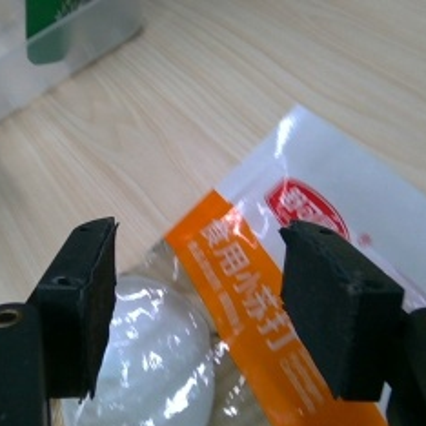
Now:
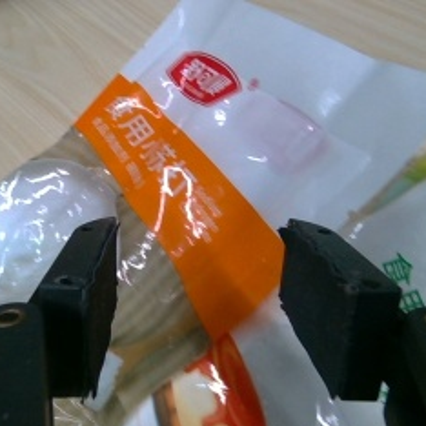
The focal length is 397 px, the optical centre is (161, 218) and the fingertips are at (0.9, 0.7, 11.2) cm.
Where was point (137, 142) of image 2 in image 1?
[231, 271]
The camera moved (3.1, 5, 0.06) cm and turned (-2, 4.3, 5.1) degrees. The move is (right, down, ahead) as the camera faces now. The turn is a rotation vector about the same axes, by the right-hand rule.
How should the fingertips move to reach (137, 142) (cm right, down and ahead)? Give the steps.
Match in image 1: (231, 271)
Lens distortion: small
With the camera's turn undone = (231, 271) rotated by (2, -4.3, -5.1) degrees = (204, 251)
Parallax in y = 251 - 142 = 109 px
Pixels from centre = 251 - 218 = 33 px
Depth = (focal length × move down - pixels from centre × move ahead) / parallax = (397 × 5 - 33 × 0.06) / 109 = (1985 - 1.98) / 109 = 1983.02 / 109 = 18.2 cm
Right of the camera = (x - centre x) × depth / focal length = (137 - 161) × 18.2 / 397 = -1.1 cm
Down from the camera = (y - centre y) × depth / focal length = (142 - 218) × 18.2 / 397 = -3.5 cm
From the fingertips = (right, down, depth) - fingertips = (-1.1, -3.5, 18.2) - (0.9, 0.7, 11.2) = (-2.0, -4.2, 7.0) cm
Between the fingers? no
